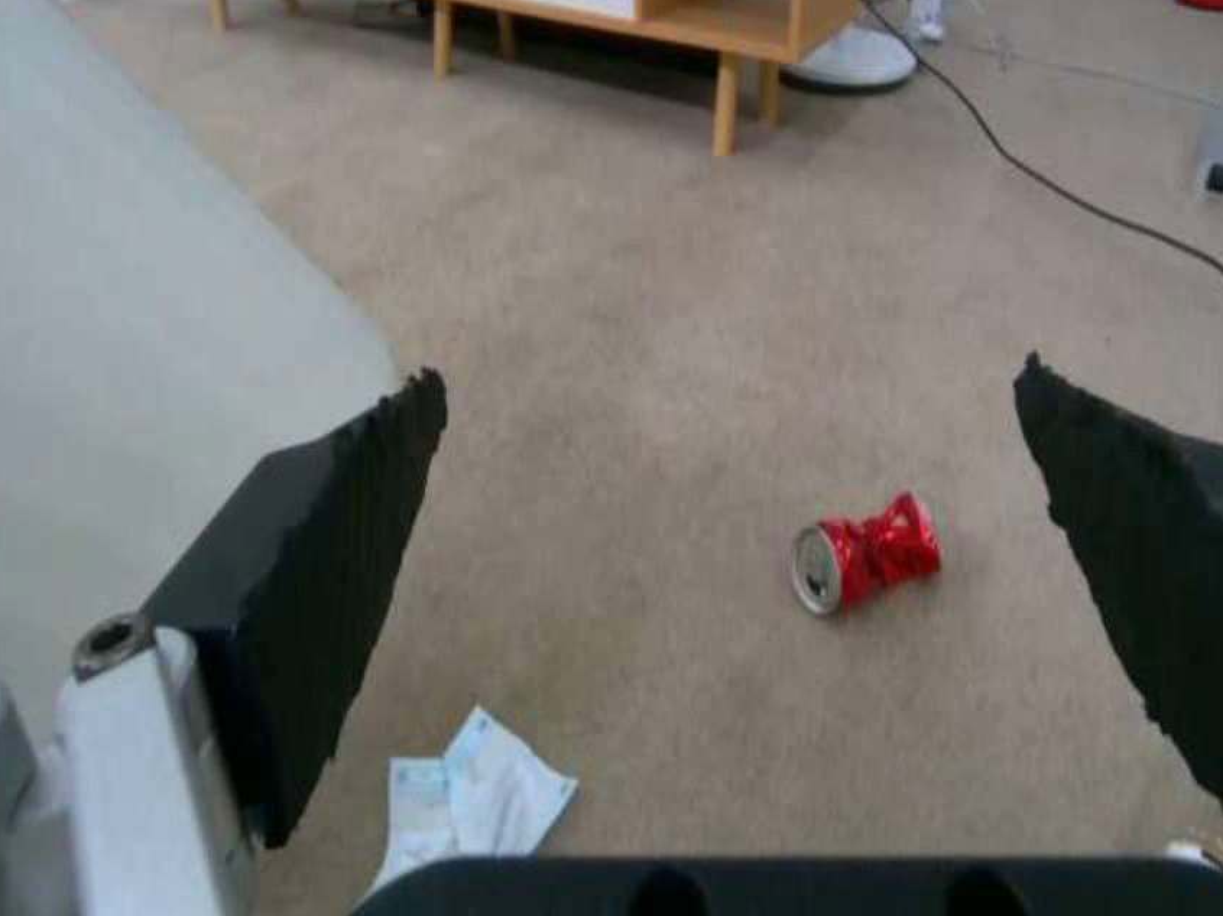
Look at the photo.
What is the longest measurement of the crushed red can?
12.0cm.
Could you estimate how far the crushed red can is from the camera?
56.9cm.
